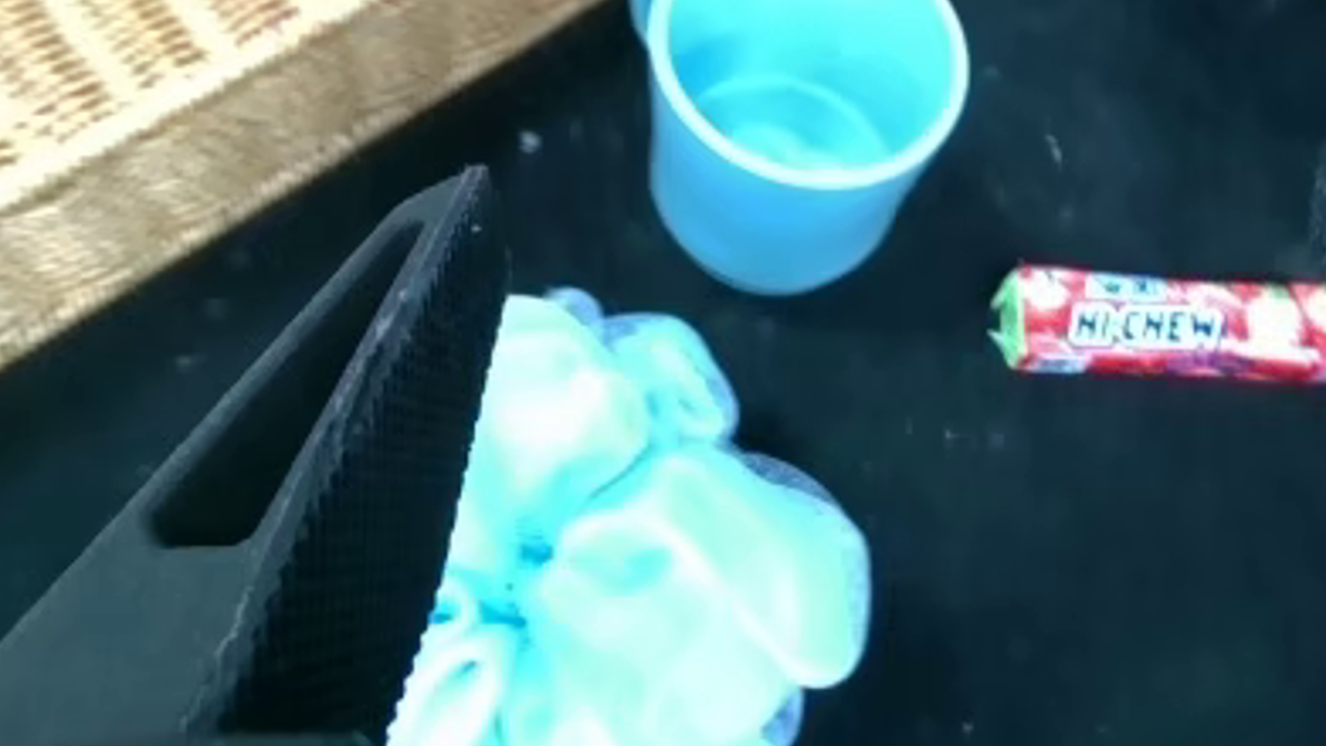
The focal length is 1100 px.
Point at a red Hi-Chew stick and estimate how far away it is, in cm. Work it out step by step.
Position in the image: (1086, 320)
Endpoints: (1177, 375), (1182, 283)
Size in the image = sqrt((1182 - 1177)**2 + (375 - 283)**2) = 92 px
True size ~ 2.8 cm
Distance from the camera = focal length * true size / size in the image = 1100 * 2.8 / 92 = 33.5 cm
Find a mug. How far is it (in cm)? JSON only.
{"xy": [798, 25], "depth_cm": 31.6}
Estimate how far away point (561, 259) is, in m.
0.334
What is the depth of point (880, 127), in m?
0.332
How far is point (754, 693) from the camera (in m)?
0.217
